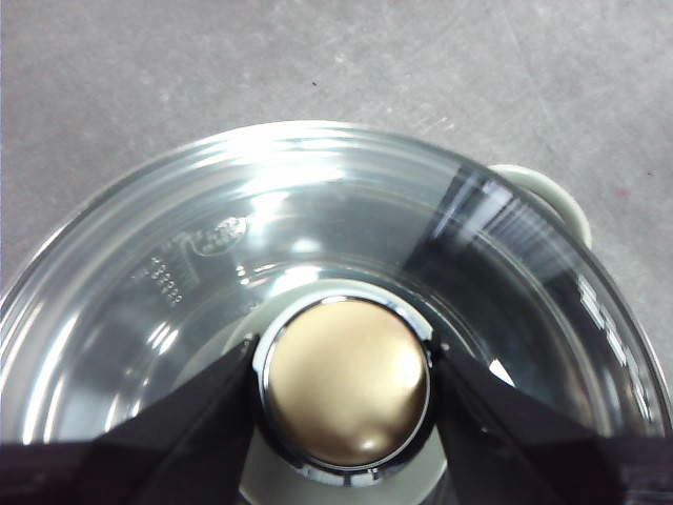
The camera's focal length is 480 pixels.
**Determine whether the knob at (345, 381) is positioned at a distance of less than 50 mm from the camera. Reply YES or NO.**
NO

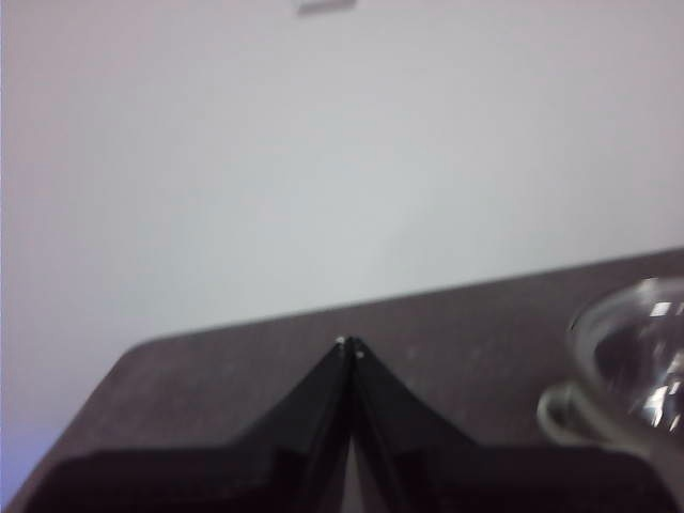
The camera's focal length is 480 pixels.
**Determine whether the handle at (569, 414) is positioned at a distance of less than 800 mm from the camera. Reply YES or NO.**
YES

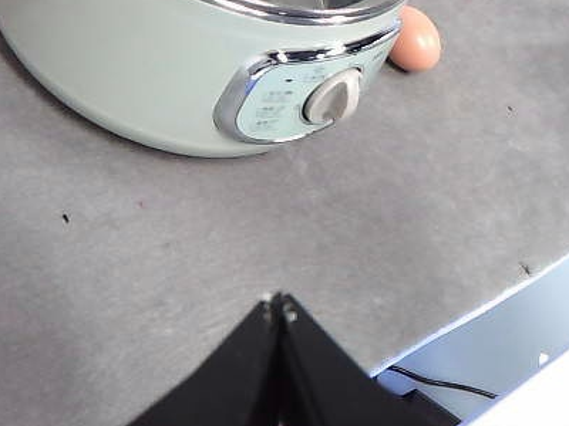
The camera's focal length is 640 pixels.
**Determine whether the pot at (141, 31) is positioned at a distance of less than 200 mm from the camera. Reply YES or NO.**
NO

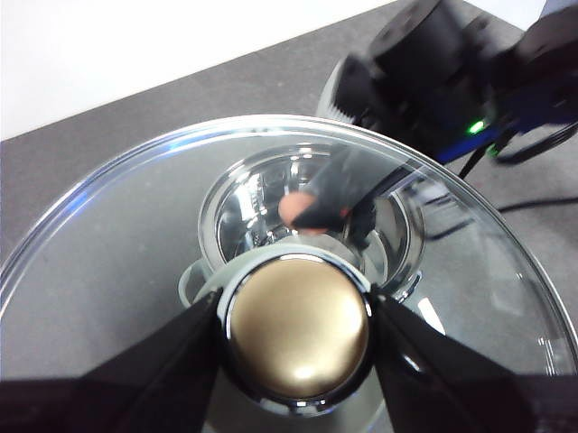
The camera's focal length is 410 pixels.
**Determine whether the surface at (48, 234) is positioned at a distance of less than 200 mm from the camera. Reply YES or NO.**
YES

